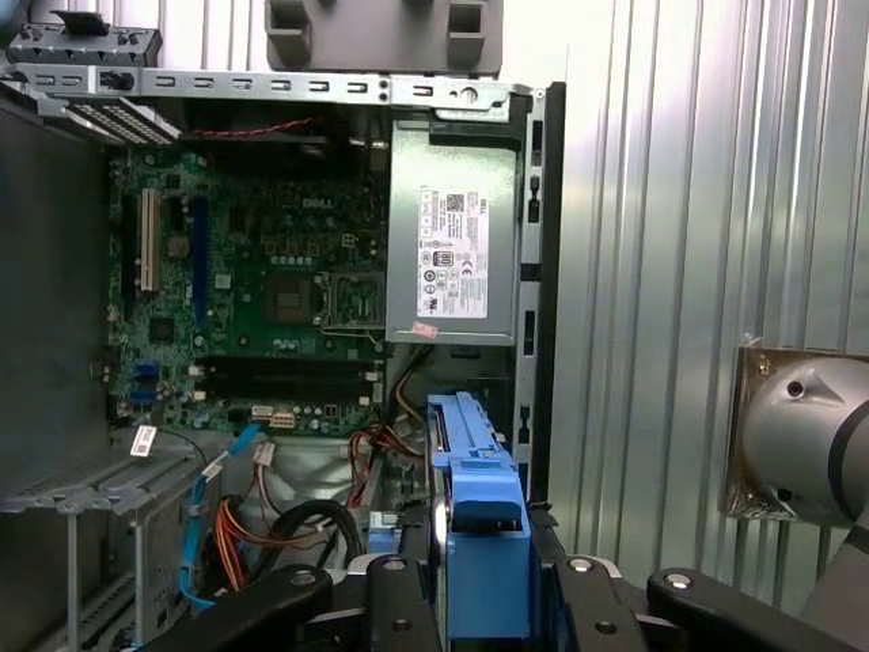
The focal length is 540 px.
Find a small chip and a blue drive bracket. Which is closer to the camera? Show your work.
Small chip: pixel (160, 326), depth ≈ 46.1 cm
Blue drive bracket: pixel (490, 530), depth ≈ 13.6 cm
Compare the depths: 13.6 < 46.1
Closer to the camera: blue drive bracket
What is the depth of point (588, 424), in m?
0.491
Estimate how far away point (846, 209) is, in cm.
48.9
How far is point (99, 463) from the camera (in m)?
0.423
